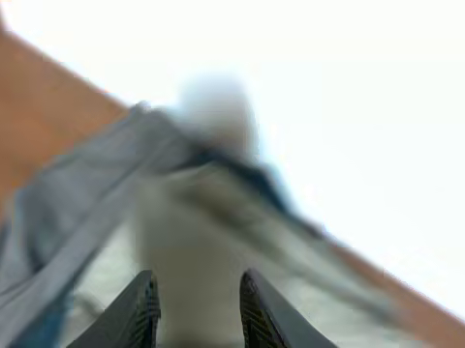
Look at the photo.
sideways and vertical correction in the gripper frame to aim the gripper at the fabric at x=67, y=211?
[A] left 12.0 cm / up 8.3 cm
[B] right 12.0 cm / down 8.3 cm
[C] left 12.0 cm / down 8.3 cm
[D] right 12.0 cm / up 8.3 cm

C

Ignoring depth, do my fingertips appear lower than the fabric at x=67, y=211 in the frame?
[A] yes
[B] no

A

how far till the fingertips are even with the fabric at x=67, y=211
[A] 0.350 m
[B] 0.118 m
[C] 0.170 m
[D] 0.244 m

C

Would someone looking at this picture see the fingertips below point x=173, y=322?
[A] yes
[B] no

B

